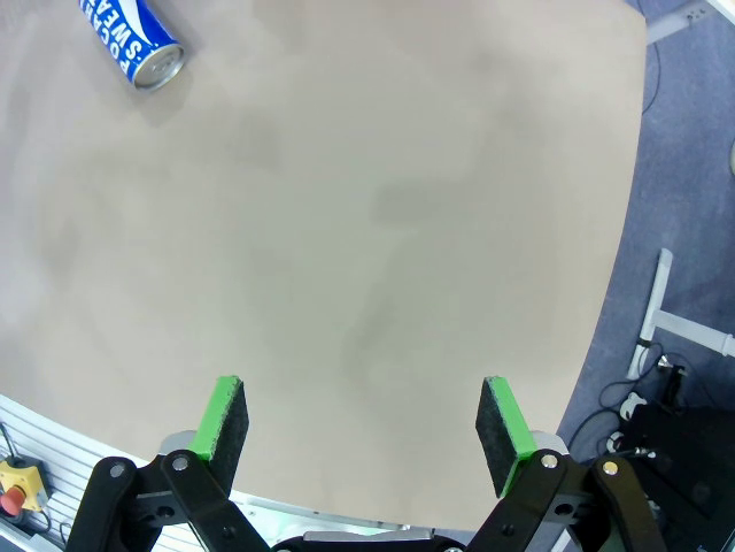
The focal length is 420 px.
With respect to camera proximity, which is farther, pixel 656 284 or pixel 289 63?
pixel 656 284

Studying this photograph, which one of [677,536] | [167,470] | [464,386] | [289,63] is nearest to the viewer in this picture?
[167,470]

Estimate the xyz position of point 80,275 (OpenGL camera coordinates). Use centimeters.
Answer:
(-26.9, 0.9, -32.3)

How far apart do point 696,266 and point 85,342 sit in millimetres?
1837

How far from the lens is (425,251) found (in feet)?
1.116

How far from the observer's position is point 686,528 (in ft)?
2.665

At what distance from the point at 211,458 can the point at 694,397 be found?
1.948 m

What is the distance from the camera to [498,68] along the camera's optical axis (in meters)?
0.321

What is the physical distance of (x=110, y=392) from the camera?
1.118 ft

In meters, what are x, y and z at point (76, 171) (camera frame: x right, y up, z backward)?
(-0.272, 0.105, -0.309)

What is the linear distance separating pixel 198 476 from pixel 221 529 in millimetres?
18

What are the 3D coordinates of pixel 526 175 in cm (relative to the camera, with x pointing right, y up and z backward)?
(13.7, 9.6, -33.7)

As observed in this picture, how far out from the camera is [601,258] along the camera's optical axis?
13.89 inches

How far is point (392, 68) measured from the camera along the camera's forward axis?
0.316 meters

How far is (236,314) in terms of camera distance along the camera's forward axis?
13.30 inches

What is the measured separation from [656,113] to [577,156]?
1325 millimetres

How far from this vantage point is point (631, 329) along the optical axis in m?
1.298

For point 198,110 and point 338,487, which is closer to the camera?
point 198,110

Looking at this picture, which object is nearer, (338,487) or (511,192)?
(511,192)

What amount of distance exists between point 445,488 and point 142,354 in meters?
0.316

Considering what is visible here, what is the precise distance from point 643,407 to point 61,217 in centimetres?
166.1

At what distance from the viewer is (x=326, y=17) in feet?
1.002

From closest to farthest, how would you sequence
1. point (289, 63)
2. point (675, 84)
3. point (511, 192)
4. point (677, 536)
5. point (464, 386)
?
point (289, 63)
point (511, 192)
point (464, 386)
point (677, 536)
point (675, 84)
